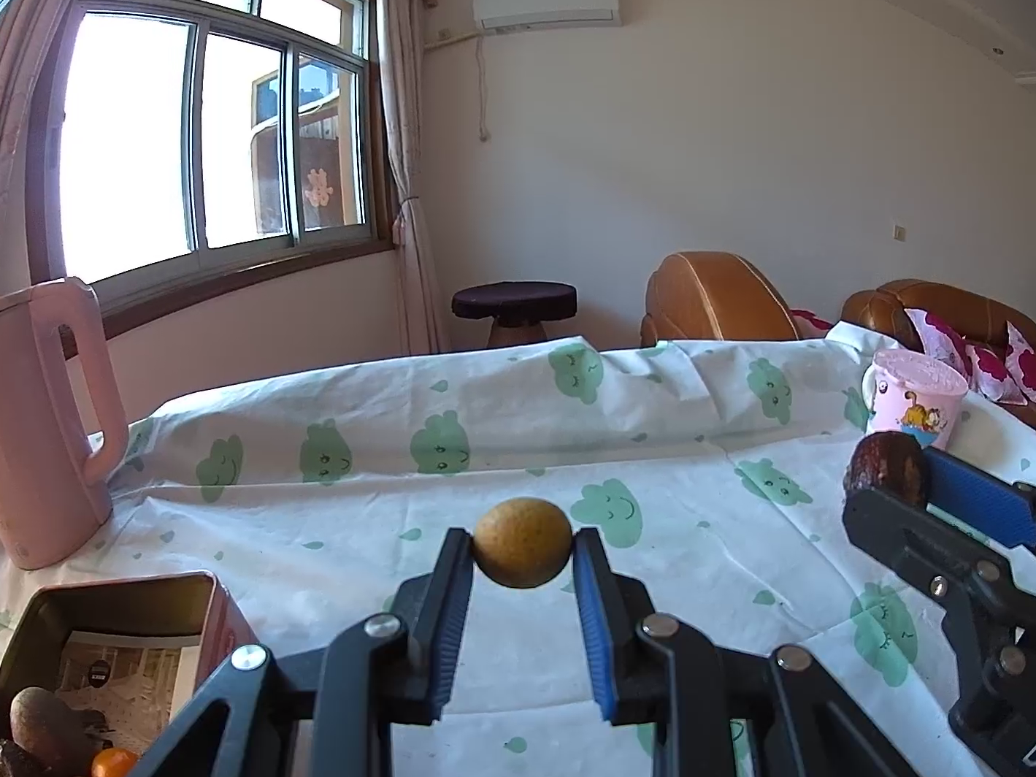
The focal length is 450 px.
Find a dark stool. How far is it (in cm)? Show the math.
Location: (520, 306)
Endpoints: (461, 317), (576, 308)
Size in pixels = √((576 - 461)² + (317 - 308)²) = 115 px
Real size ≈ 52.7 cm
Distance from the camera = focal length · real size / size in pixels = 450 · 52.7 / 115 = 206.2 cm
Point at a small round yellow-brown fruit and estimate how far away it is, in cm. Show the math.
Location: (524, 537)
Endpoints: (473, 542), (571, 542)
Size in pixels = 571 - 473 = 98 px
Real size ≈ 2.5 cm
Distance from the camera = focal length · real size / size in pixels = 450 · 2.5 / 98 = 11.5 cm
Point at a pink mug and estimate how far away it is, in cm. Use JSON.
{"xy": [897, 379], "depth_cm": 26.2}
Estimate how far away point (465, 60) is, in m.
1.857
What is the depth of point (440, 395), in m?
0.337
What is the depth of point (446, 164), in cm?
215.0
